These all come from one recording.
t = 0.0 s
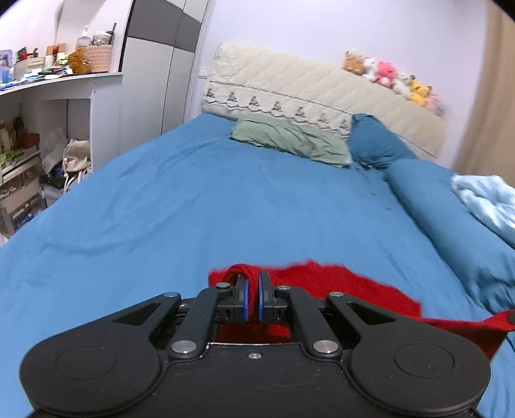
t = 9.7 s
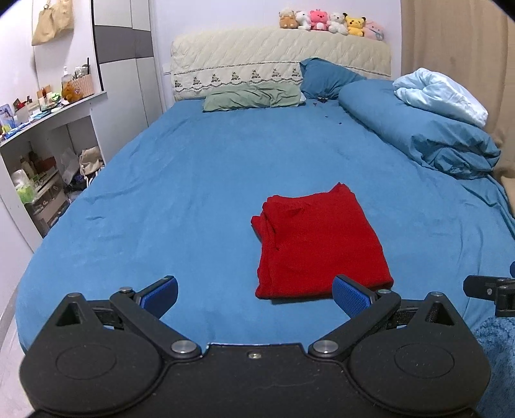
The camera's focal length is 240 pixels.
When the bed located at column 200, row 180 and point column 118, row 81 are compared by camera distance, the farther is point column 118, row 81.
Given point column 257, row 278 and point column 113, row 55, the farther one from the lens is point column 113, row 55.
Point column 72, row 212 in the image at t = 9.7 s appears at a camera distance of 54.6 cm.
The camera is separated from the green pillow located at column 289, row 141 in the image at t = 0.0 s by 114.4 cm.
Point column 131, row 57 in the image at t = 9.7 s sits 117.1 cm from the camera.
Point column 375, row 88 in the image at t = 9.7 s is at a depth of 94.6 cm.
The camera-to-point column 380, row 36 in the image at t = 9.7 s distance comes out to 133.6 cm.
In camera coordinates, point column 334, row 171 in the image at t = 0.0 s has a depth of 110.7 cm.
